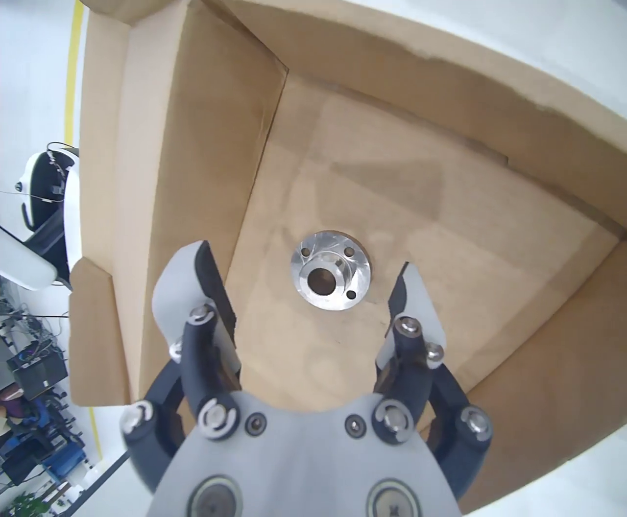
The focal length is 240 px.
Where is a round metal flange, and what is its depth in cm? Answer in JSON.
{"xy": [329, 276], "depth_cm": 14.7}
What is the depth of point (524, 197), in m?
0.112
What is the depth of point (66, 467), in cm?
239.9
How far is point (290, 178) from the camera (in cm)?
15.5
